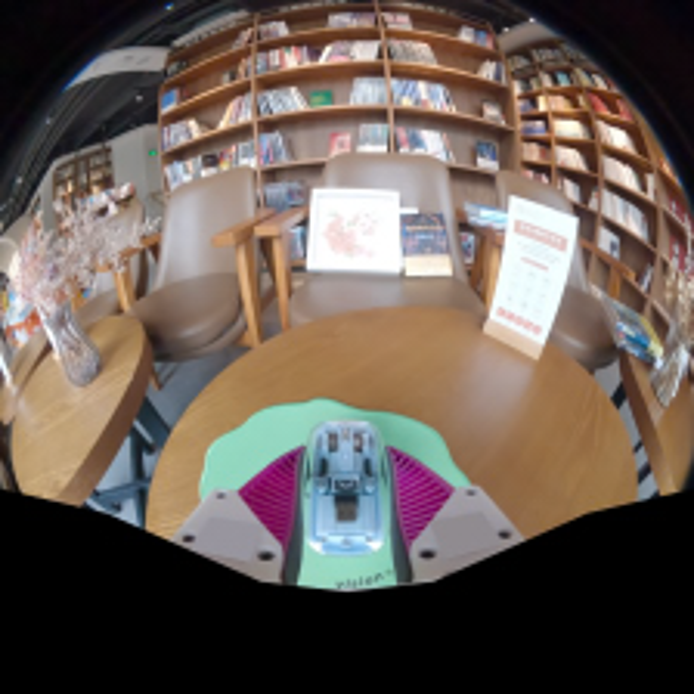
From the camera, how far is the point at (264, 546)? [cm] Roughly is fine.
Answer:
~7 centimeters
Camera distance of the point at (311, 119)? [cm] Roughly is fine.
Answer:
~141 centimeters
Find the depth of the point at (233, 233). [cm] Roughly is fine.
Answer:
~58 centimeters
